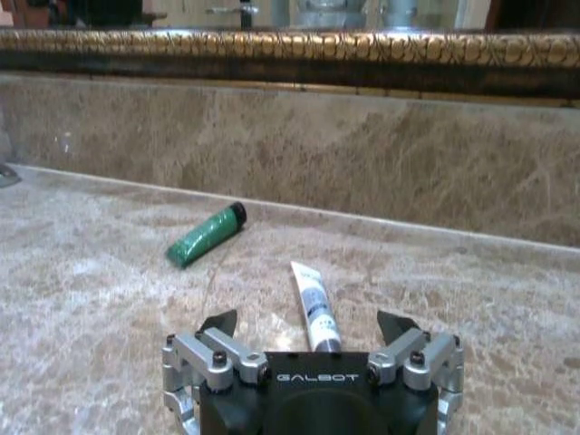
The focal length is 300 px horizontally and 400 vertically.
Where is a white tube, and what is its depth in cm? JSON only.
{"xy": [311, 294], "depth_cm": 25.7}
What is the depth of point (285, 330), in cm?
24.9
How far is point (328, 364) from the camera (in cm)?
13.5
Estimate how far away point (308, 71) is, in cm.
37.6
